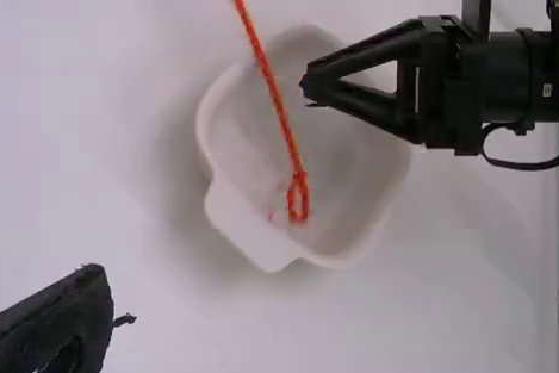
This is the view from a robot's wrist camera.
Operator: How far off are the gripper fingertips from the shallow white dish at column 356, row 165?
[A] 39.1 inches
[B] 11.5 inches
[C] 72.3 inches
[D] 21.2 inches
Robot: [B]
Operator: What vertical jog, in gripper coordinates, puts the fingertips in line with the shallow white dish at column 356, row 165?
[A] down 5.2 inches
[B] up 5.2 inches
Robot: [A]
